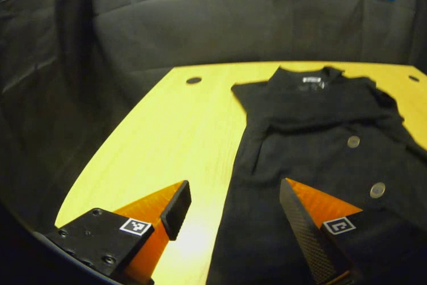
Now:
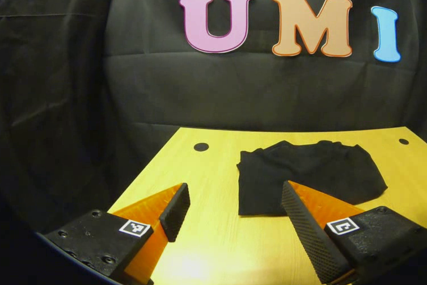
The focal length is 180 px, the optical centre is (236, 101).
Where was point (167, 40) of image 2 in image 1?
out of view
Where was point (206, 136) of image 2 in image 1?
[199, 71]
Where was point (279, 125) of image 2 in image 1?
[276, 55]
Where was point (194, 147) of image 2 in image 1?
[186, 81]
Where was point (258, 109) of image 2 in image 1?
[253, 42]
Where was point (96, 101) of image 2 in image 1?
[88, 59]
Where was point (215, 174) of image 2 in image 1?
[209, 105]
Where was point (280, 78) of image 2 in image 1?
[273, 8]
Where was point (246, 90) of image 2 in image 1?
[238, 23]
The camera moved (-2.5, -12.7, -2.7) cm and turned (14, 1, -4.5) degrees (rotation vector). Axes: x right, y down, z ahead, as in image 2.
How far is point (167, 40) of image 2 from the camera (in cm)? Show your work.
Same point in image 1: out of view, so can't triangulate
Estimated depth ≈ 72.3 cm
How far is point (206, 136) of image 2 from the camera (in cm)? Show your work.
Same point in image 1: (199, 71)
Lens distortion: too large to triangulate
Estimated depth ≈ 65.5 cm
